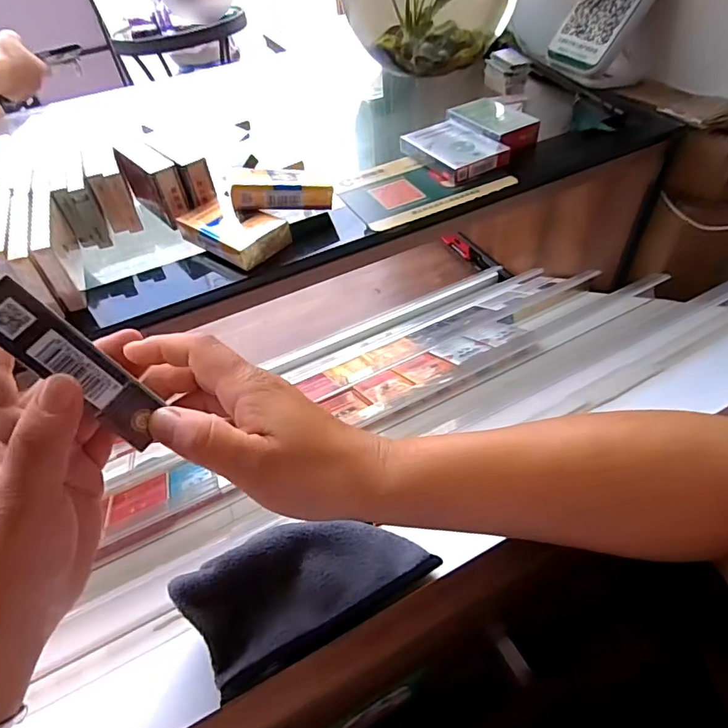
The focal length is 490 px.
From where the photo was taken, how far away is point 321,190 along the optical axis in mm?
432

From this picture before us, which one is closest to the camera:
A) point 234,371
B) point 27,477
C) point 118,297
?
point 27,477

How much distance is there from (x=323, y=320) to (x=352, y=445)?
2.511 ft

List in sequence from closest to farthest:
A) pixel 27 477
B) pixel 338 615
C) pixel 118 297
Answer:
pixel 27 477
pixel 338 615
pixel 118 297

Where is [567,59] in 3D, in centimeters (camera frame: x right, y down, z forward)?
(26.8, -40.0, 64.3)

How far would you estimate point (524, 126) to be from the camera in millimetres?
512

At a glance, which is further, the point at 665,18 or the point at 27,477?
the point at 665,18

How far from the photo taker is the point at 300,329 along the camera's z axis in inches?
38.44

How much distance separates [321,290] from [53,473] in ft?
2.71

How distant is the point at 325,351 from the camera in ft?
2.48

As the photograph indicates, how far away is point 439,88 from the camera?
955 millimetres

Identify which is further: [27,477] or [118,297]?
[118,297]

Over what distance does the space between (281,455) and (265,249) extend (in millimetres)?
237

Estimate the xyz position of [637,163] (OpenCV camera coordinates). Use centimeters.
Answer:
(32.7, -24.0, 58.4)

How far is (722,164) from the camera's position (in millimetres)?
552

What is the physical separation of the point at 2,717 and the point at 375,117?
1.20 metres

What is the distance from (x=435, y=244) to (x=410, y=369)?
552mm

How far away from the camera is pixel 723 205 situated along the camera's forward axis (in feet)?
1.88

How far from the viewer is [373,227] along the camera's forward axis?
0.44 m

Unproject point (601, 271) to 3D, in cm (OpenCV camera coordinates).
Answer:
(34.2, -13.3, 70.4)

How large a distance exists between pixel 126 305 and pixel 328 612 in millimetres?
345

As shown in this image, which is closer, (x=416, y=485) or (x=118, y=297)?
(x=416, y=485)

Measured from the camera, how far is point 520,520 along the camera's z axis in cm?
24.6
